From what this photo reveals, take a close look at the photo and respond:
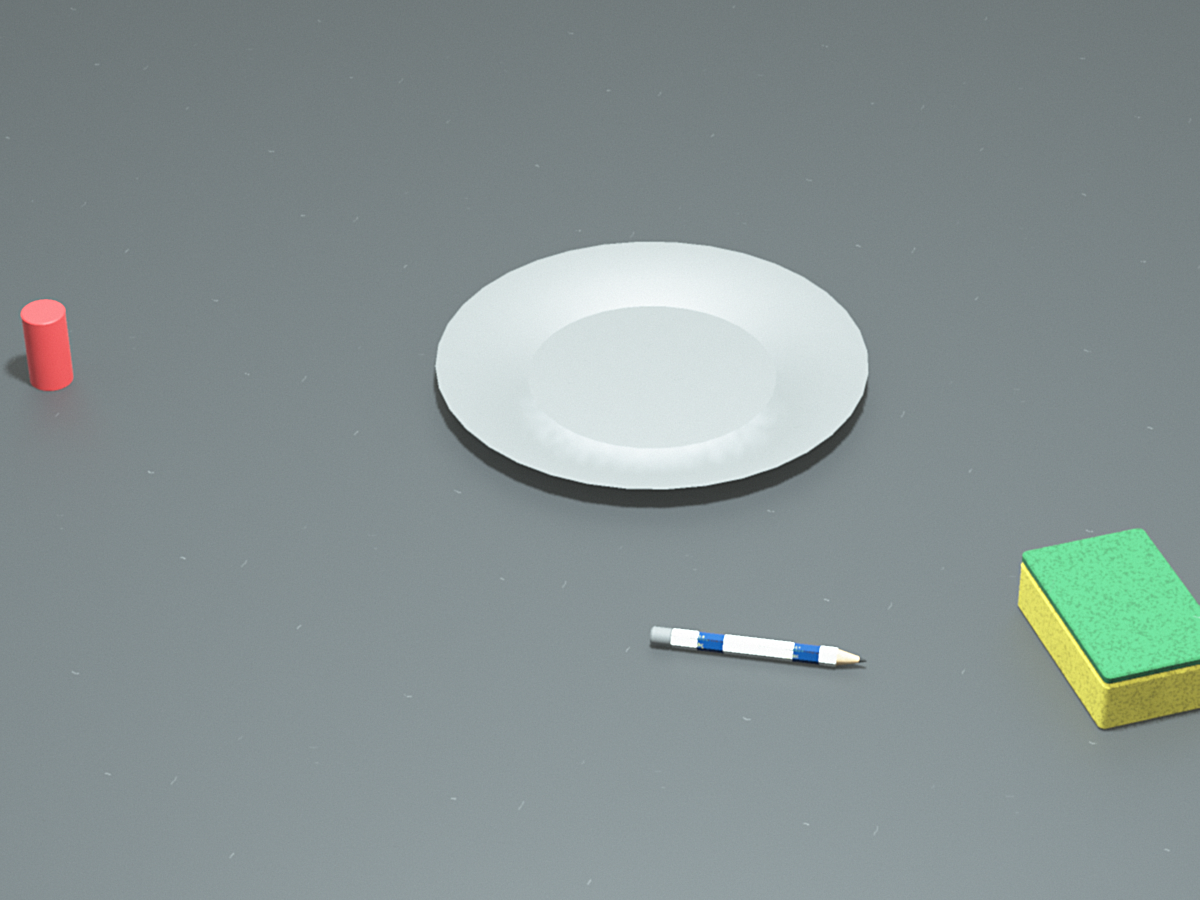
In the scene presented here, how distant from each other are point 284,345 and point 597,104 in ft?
1.159

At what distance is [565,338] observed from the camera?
6.611 ft

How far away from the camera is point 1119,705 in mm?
1712

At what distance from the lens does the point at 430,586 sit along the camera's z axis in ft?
5.984

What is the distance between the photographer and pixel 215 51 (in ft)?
7.607

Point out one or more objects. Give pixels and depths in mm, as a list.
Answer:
- sponge (1116,625): 1732 mm
- cylinder (47,345): 1960 mm

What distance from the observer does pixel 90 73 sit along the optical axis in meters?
2.295

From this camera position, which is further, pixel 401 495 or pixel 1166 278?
pixel 1166 278

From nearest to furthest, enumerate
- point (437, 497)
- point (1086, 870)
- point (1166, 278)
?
point (1086, 870) → point (437, 497) → point (1166, 278)

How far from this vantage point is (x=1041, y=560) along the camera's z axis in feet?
5.832

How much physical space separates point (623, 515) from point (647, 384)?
127 millimetres

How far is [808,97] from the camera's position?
2260 millimetres

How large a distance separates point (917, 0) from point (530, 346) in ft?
1.740

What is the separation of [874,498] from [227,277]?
0.466 metres

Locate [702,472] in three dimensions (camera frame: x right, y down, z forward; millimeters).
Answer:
(60, 13, 1885)

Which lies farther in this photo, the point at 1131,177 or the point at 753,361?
the point at 1131,177

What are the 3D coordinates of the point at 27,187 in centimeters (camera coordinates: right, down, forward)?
(-38.5, -17.7, 217.1)

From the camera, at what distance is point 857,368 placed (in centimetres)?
196.6
